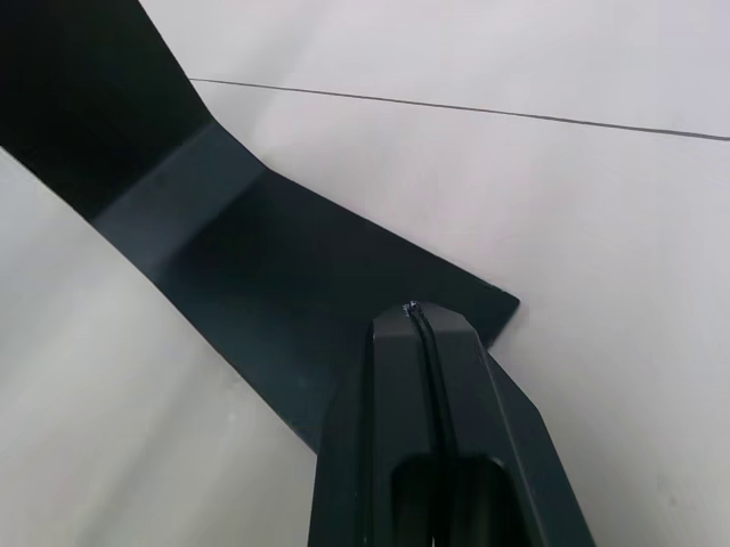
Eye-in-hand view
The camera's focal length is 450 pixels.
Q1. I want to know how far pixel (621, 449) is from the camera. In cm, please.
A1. 8.4 centimeters.

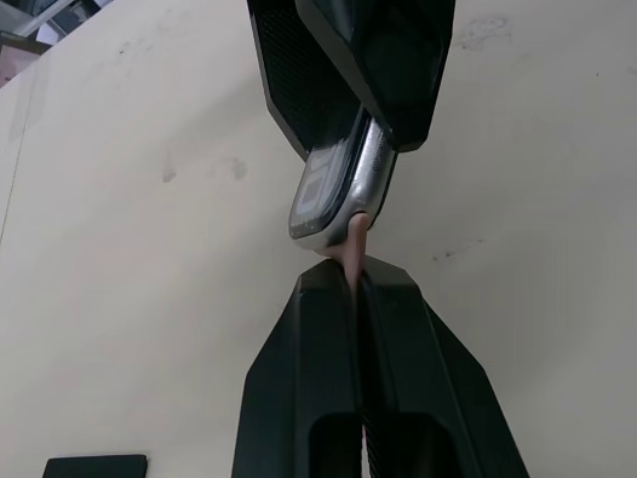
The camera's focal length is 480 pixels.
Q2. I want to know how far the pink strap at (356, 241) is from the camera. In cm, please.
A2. 8.5 centimeters.

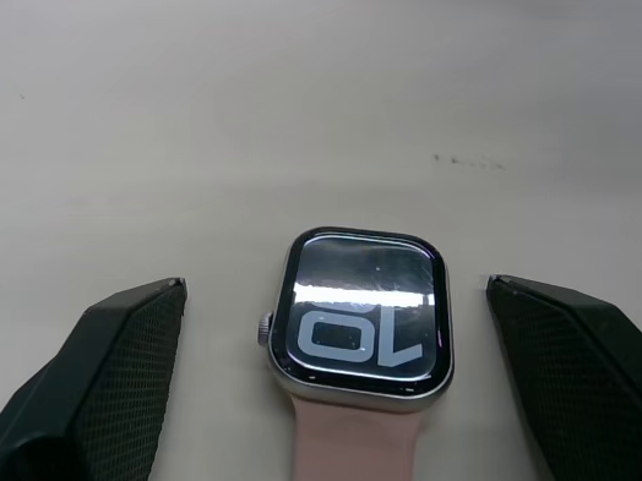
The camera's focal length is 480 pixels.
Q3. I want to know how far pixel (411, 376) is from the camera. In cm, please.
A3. 8.6 centimeters.

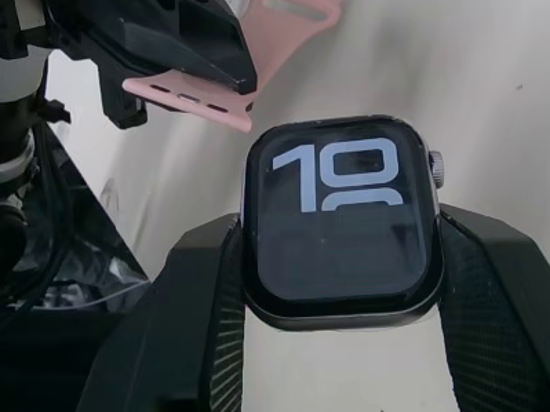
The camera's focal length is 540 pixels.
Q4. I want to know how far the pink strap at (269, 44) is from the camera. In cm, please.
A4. 14.0 centimeters.

